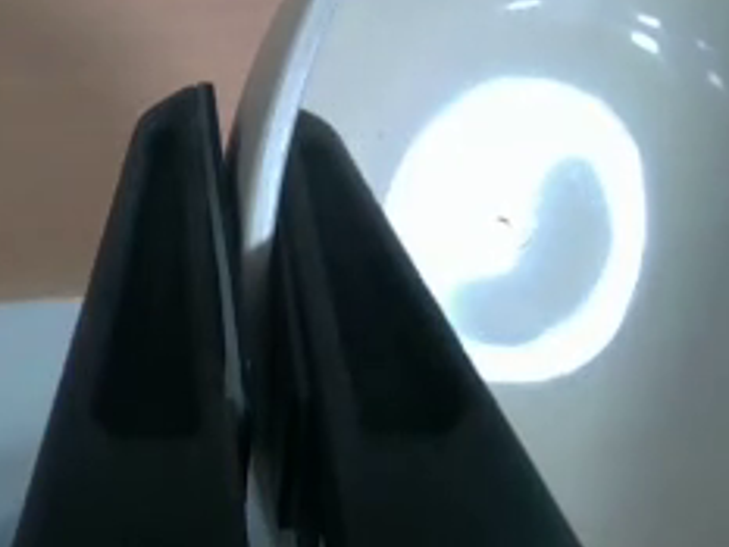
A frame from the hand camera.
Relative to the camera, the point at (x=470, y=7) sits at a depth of 154 mm.
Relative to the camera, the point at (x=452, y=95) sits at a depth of 163 mm.
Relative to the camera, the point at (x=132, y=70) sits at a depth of 243 mm.
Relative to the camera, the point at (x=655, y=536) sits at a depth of 173 mm.
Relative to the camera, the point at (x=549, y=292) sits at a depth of 179 mm.
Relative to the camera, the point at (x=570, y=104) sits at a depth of 172 mm.
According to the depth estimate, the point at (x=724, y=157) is 177 mm from the camera.
